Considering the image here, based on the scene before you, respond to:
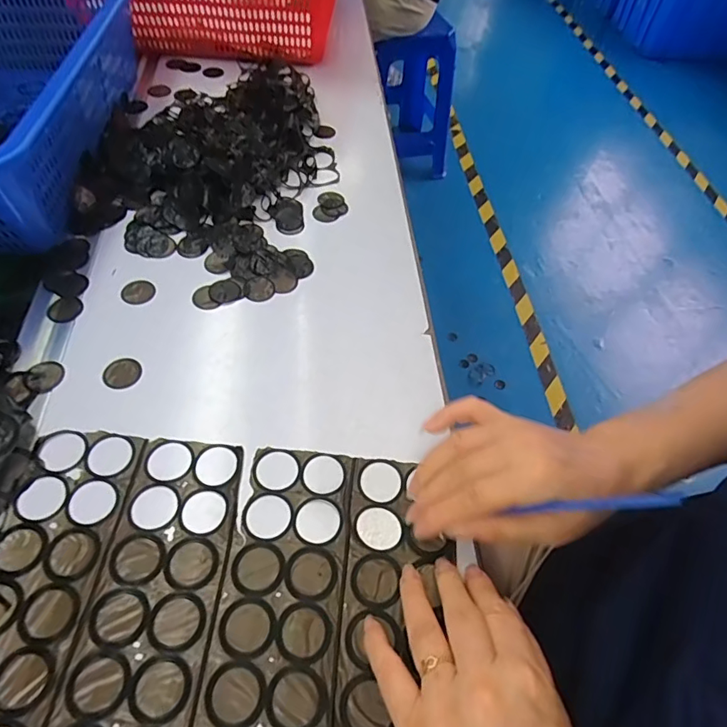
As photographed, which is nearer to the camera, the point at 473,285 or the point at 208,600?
the point at 208,600

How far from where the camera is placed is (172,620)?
0.956 feet

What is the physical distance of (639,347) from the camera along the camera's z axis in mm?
1377

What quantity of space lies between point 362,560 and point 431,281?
1196 millimetres

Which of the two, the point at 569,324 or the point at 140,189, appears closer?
the point at 140,189

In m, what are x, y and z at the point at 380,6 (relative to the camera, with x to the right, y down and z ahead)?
(0.044, -0.949, 1.314)

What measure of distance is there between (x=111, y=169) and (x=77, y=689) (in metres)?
0.459

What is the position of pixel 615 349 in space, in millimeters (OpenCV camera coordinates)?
(703, -39, 1379)

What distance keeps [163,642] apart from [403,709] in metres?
0.142

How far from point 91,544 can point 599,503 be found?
30.3cm

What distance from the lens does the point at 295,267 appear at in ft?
1.516

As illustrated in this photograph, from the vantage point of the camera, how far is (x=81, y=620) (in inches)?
11.35

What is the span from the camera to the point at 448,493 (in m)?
0.304

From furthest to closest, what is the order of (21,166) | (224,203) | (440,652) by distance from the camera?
(224,203) → (21,166) → (440,652)

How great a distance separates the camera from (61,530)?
0.315 metres

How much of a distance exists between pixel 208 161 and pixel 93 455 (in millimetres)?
311

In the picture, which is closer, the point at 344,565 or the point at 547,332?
the point at 344,565

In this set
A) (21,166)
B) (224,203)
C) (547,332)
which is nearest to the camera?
(21,166)

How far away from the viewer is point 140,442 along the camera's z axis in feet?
1.161

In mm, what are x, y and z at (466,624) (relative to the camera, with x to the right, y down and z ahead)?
(55, 139, 263)

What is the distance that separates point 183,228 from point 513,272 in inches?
48.66

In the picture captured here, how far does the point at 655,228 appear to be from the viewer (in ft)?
5.435

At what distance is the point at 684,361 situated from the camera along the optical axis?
1333 millimetres
